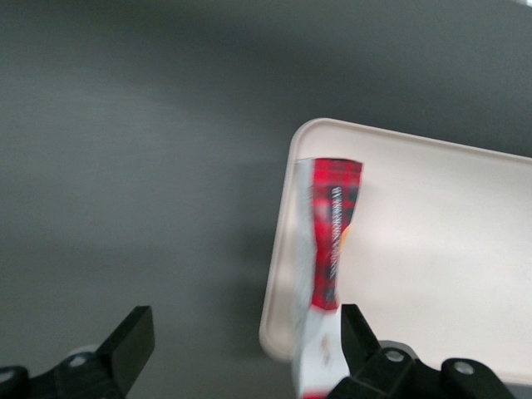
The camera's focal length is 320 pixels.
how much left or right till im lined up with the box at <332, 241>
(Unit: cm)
6.1 cm right.
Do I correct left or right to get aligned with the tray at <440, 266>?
Right.
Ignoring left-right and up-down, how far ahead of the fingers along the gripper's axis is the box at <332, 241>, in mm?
81 mm.
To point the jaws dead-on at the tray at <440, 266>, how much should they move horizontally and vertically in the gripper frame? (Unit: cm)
21.4 cm right, then 5.6 cm down.
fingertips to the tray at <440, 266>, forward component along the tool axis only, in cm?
20.4 cm.
